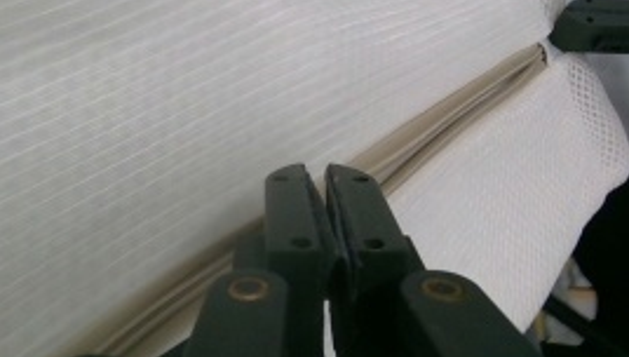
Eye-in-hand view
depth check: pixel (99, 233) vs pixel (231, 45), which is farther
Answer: Pixel (231, 45) is further away.
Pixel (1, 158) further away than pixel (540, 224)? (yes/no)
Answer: no
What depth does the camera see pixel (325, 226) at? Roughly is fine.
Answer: Approximately 0.09 m.
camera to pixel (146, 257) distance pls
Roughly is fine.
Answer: 0.10 m.
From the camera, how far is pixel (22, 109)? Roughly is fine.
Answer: Depth: 0.09 m.
